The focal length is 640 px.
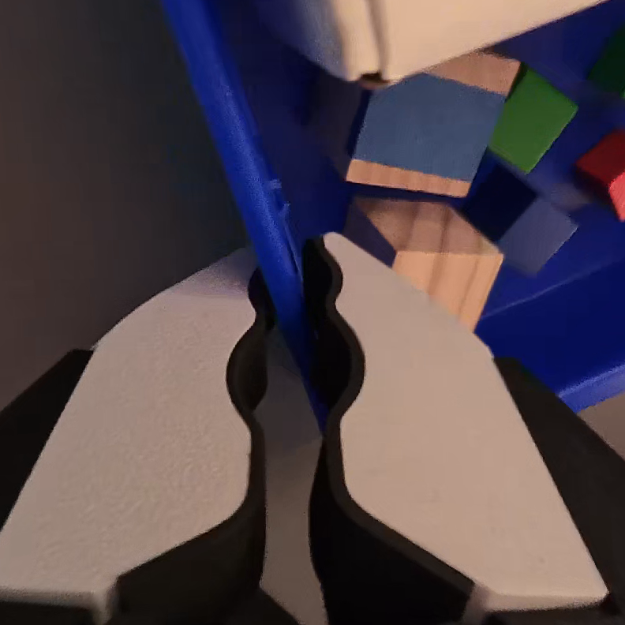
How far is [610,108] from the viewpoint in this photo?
0.214m

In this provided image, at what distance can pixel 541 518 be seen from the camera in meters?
0.073

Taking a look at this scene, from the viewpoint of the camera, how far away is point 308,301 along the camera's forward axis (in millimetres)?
126

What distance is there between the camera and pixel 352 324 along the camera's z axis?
101 millimetres

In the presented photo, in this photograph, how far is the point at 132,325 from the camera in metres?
0.100

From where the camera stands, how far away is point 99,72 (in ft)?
0.565
